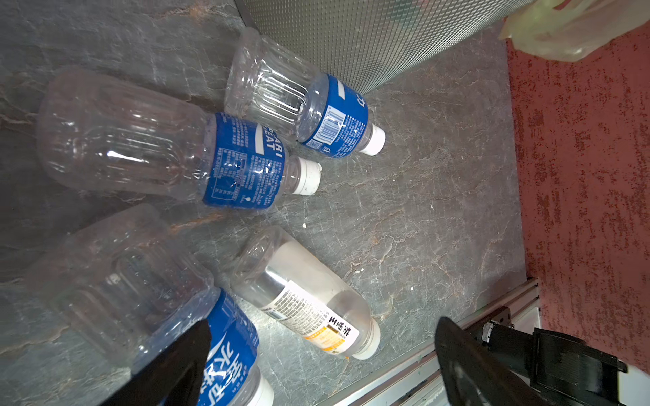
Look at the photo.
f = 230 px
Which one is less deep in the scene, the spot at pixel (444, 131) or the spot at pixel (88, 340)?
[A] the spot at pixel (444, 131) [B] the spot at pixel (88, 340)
B

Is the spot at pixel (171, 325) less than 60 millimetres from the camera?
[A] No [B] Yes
A

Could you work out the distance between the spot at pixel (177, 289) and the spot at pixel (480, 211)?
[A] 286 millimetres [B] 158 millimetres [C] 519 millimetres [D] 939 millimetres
C

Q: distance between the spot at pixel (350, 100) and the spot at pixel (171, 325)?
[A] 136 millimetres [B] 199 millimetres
B

